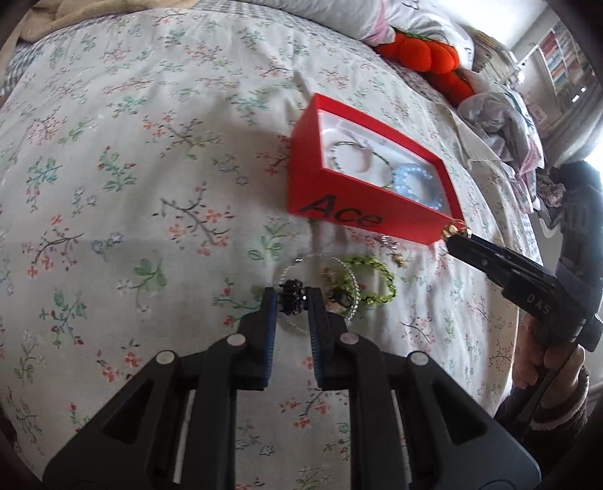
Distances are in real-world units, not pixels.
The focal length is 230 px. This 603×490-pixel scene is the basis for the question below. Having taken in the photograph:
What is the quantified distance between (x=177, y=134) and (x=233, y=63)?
192 millimetres

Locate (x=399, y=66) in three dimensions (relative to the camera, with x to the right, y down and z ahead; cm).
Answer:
(37.5, -59.2, 57.7)

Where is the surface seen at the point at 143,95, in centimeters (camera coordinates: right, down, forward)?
(-15.5, -14.9, 17.3)

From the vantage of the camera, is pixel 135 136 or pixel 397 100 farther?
pixel 397 100

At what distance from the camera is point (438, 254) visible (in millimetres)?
240

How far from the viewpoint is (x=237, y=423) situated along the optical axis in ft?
0.35

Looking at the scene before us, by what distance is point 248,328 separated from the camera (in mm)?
87

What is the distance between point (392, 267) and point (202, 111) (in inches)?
9.23

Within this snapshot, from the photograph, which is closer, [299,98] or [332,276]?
[332,276]

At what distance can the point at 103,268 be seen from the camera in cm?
11.1

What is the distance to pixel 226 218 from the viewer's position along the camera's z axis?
163mm

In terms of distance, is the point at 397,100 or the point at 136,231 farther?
the point at 397,100

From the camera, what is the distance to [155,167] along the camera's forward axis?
15.2cm

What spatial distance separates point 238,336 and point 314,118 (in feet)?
0.51

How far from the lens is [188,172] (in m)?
0.16

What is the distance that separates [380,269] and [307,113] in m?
0.15

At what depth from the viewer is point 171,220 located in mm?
141
